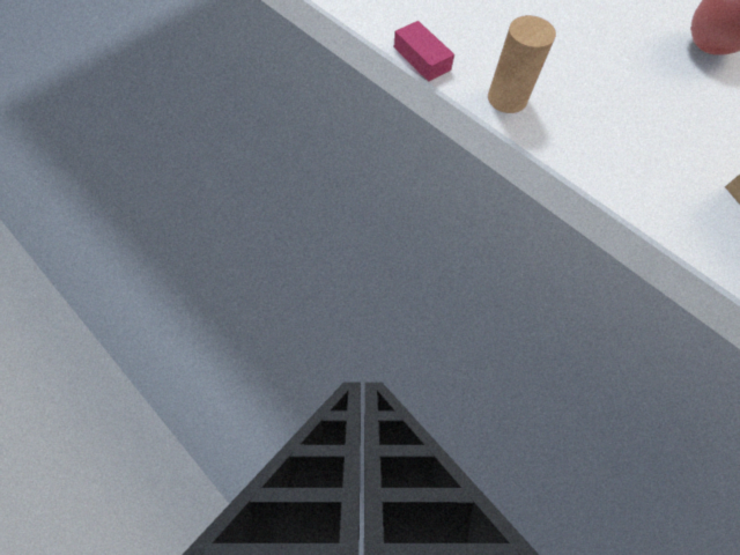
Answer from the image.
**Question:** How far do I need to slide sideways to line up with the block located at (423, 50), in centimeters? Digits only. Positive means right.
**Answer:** +3.7

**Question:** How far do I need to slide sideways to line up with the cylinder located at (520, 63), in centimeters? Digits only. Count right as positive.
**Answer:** +8.6

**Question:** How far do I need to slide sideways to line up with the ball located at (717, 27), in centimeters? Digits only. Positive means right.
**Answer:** +21.9

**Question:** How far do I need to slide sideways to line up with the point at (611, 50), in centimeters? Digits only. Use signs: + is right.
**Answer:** +16.6

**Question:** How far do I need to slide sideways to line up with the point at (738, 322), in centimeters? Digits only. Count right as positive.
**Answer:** +19.5

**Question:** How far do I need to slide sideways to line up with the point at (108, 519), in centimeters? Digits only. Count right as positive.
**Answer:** -20.4

